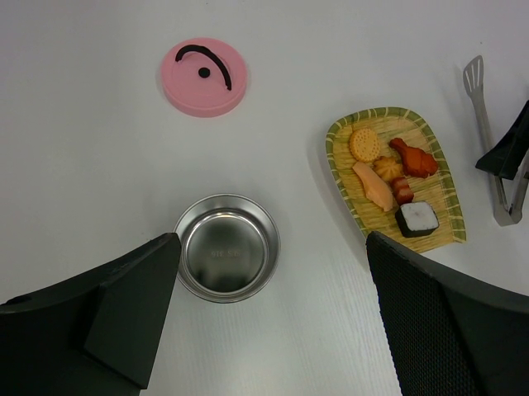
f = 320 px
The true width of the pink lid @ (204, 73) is 12 centimeters.
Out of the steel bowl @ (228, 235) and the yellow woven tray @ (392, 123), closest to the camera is the steel bowl.
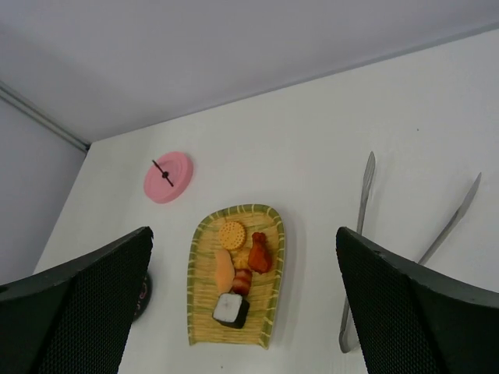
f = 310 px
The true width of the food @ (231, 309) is 4 centimeters.
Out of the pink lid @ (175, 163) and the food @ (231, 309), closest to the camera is the food.
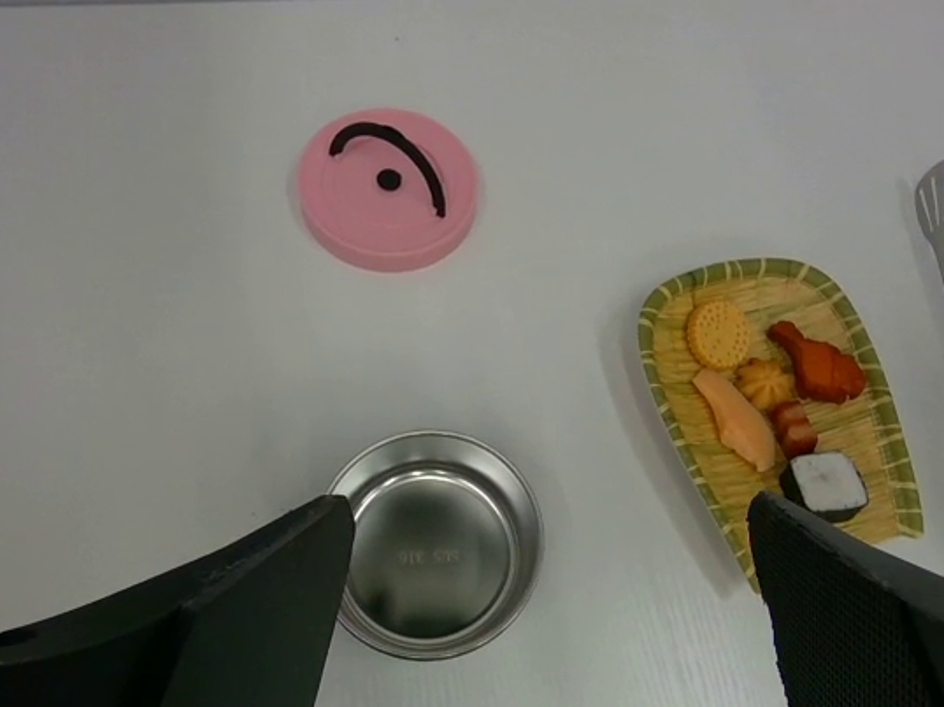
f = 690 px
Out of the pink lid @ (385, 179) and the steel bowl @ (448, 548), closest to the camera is the steel bowl.
